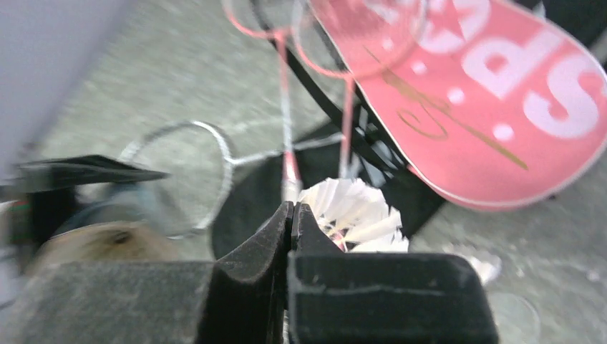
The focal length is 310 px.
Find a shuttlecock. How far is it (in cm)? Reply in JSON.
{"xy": [357, 218], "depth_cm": 18.1}
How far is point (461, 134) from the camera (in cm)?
38.1
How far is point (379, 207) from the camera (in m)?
0.183
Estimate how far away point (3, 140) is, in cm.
60.2
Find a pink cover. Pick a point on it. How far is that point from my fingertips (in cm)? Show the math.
Where the fingertips would meet: pixel (297, 209), depth ≈ 14.9 cm
Pink cover: pixel (489, 103), depth ≈ 37.8 cm
Ahead = object depth − fingertip depth = 37.8 − 14.9 = 22.9 cm
Right of the fingertips ≈ 22.8 cm
Down from the fingertips ≈ -10.1 cm
Straight-line distance = √(ahead² + right² + down²) = √(22.9² + 22.8² + (-10.1)²) = 33.9 cm
